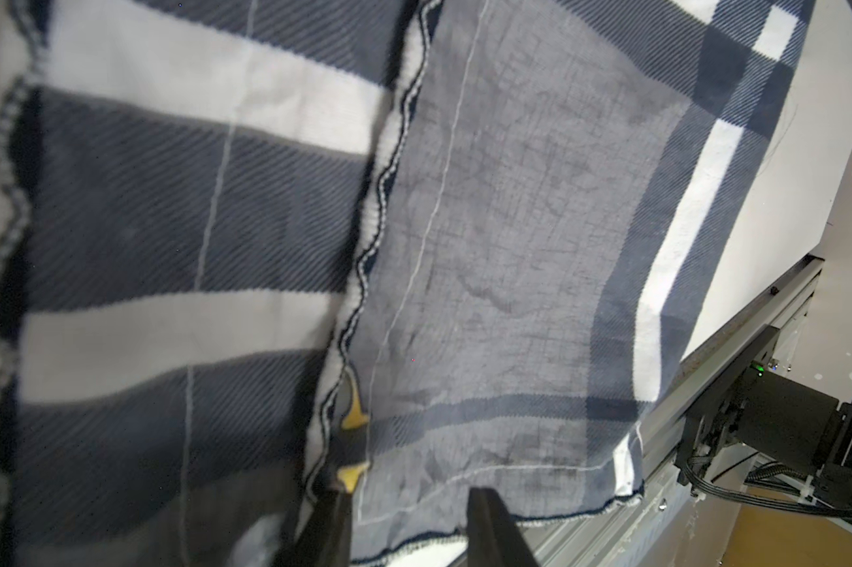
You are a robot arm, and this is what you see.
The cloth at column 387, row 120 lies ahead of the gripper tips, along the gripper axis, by 28 mm.
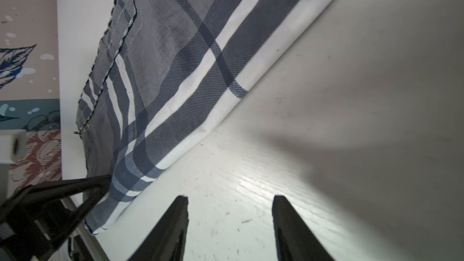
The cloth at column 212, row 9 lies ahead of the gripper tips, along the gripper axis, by 86 mm.
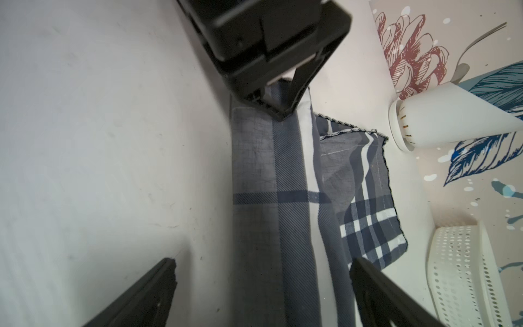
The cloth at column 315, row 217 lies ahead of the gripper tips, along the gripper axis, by 41 mm.
